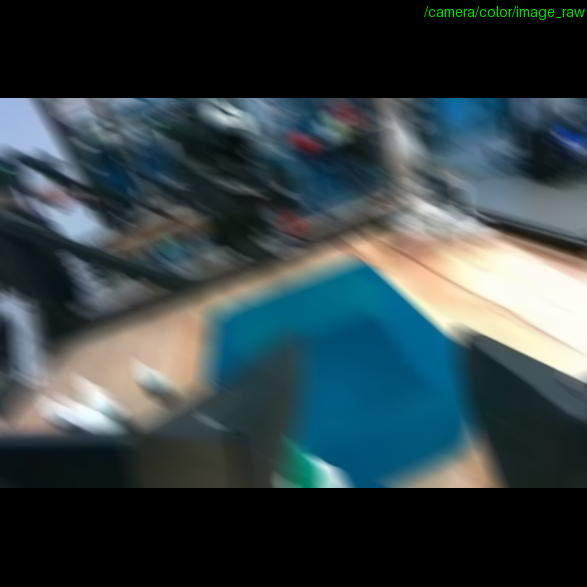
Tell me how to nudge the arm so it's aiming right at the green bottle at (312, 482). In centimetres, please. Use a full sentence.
Lining the jaws up with the green bottle at (312, 482) requires a translation of 2.6 cm to the left and 7.2 cm down.

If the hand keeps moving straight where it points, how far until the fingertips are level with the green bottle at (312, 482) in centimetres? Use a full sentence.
Moving straight along its axis, the tool tip reaches the level of the green bottle at (312, 482) after 2.1 cm.

